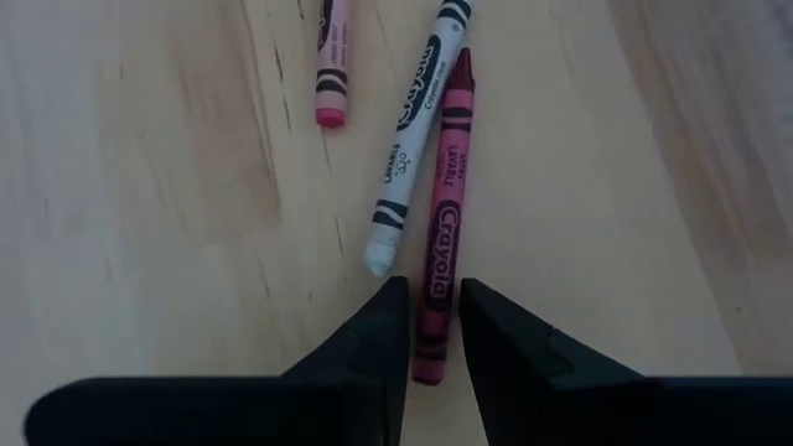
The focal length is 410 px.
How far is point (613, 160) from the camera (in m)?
0.117
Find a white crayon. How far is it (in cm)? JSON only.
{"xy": [444, 43], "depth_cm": 11.2}
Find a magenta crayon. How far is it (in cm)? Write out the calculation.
Location: (459, 100)
Edge pixels: (426, 383), (466, 48)
Size in pixels = sqrt((466 - 426)**2 + (383 - 48)**2) = 337 px
Actual size ~ 9.2 cm
Distance = focal length * actual size / size in pixels = 410 * 9.2 / 337 = 11.2 cm
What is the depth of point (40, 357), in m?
0.105
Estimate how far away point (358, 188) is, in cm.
11.3
